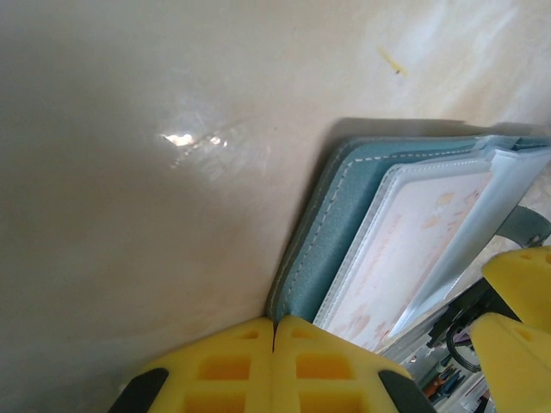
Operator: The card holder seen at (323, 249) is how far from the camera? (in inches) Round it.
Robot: 3 inches
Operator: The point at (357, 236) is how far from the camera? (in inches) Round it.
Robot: 3 inches
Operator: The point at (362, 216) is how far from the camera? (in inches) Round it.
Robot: 3 inches
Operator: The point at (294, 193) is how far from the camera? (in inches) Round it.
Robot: 3 inches
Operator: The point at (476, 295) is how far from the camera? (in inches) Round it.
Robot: 13 inches
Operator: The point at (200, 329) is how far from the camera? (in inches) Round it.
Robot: 3 inches
